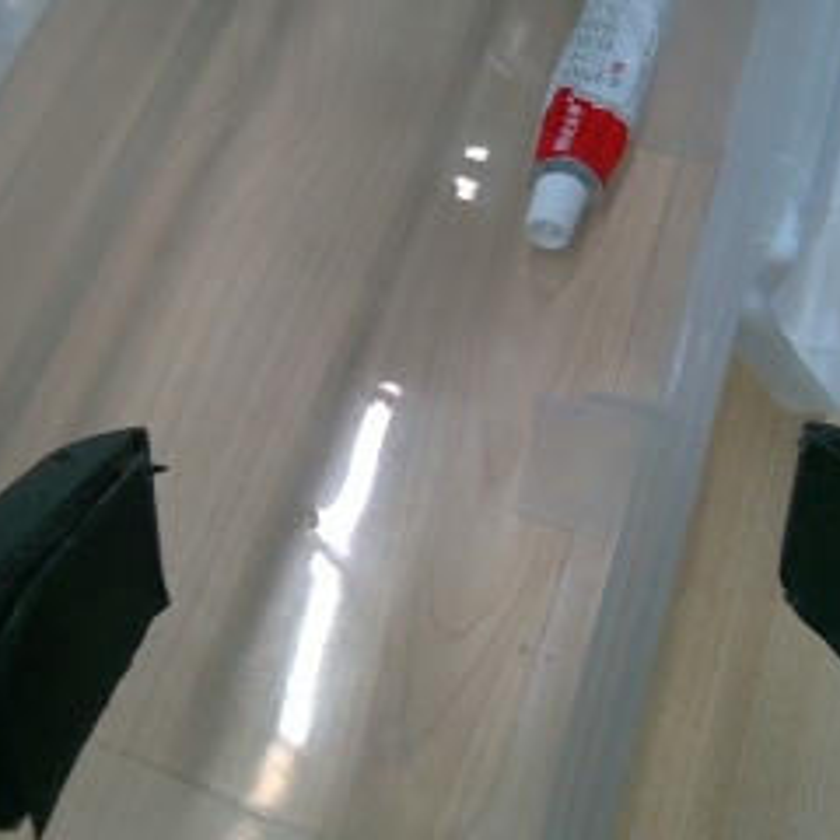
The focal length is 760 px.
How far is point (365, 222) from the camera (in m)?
0.24
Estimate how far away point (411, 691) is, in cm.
19.6
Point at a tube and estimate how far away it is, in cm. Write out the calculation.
Location: (600, 78)
Opposite edges: (548, 105), (627, 132)
Apparent size = √((627 − 548)² + (132 − 105)²) = 83 px
Actual size ≈ 2.5 cm
Depth = focal length × actual size / apparent size = 760 × 2.5 / 83 = 22.9 cm
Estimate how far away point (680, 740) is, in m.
0.19
